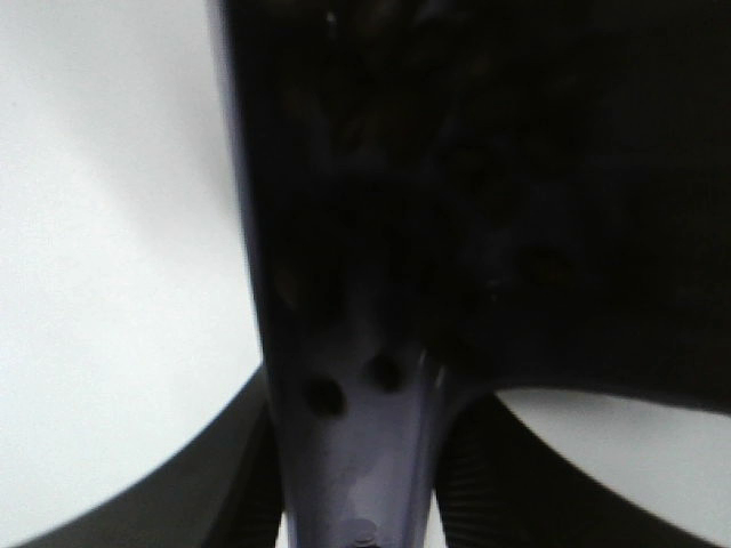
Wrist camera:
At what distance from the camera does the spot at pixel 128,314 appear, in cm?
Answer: Close to 14.7 cm.
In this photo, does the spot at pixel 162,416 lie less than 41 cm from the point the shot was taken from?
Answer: yes
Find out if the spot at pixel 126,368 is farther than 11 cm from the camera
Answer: yes
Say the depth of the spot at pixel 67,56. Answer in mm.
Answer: Somewhere near 104 mm.
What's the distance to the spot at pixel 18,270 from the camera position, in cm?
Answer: Close to 15.0 cm.
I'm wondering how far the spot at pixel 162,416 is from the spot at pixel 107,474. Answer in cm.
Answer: ~6.0 cm
